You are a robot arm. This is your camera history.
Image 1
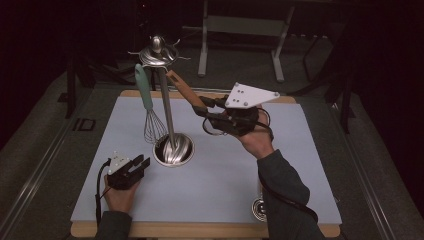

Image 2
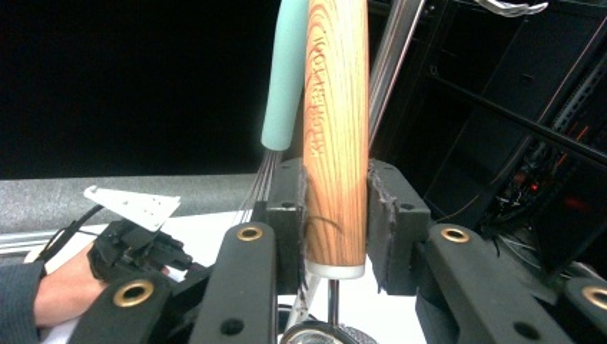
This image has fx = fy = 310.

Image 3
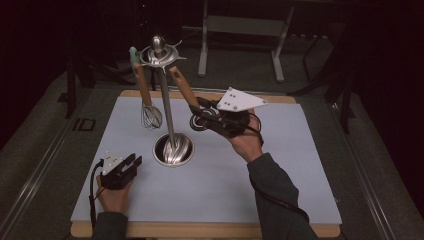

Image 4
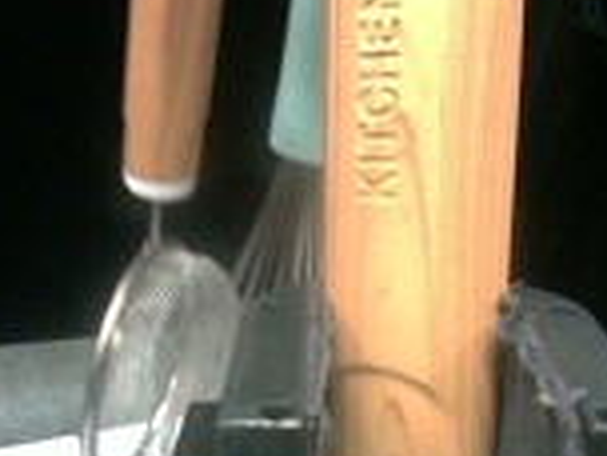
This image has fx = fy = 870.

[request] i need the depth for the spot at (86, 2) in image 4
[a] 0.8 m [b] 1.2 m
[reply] [b] 1.2 m
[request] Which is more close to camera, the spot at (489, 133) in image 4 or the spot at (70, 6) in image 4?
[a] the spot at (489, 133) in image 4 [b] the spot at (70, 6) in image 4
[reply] [a] the spot at (489, 133) in image 4
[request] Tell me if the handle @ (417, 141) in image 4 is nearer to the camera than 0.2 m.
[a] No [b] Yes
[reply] [b] Yes
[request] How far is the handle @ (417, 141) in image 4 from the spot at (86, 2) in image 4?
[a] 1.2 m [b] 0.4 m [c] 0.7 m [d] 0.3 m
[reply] [a] 1.2 m
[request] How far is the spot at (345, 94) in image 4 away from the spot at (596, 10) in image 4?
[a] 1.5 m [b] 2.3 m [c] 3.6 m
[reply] [a] 1.5 m
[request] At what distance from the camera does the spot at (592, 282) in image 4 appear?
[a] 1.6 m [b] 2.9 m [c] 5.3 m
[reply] [a] 1.6 m
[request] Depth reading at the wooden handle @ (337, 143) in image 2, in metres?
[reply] 0.1 m
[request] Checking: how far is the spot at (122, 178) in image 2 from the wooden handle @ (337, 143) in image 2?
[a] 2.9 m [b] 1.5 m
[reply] [b] 1.5 m
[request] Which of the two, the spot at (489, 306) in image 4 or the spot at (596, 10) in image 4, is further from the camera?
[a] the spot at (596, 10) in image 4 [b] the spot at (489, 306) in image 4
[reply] [a] the spot at (596, 10) in image 4
